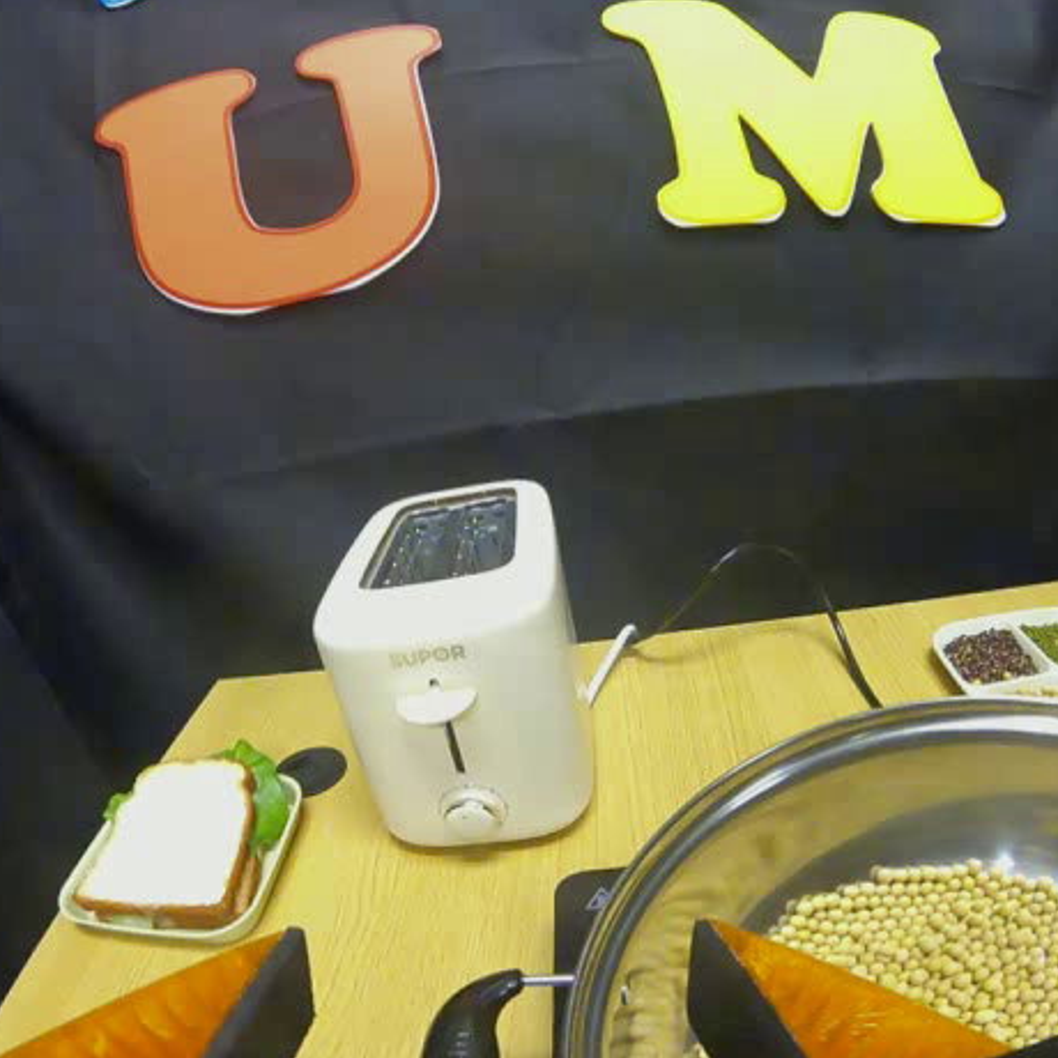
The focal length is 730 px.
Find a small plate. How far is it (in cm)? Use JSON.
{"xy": [208, 937], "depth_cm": 32.1}
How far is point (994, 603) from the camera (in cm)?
49.9
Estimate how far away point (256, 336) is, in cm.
52.6
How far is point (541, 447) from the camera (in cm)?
57.0
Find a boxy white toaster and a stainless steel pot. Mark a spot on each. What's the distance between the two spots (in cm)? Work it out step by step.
Boxy white toaster: at (454, 679), depth ≈ 32.5 cm
Stainless steel pot: at (980, 990), depth ≈ 19.0 cm
Difference in the image plane ≈ 22.4 cm
Depth difference = 32.5 − 19.0 = 13.5 cm
Total distance = √(difference in the image plane² + depth difference²) = √(22.4² + 13.5²) = 26.2 cm
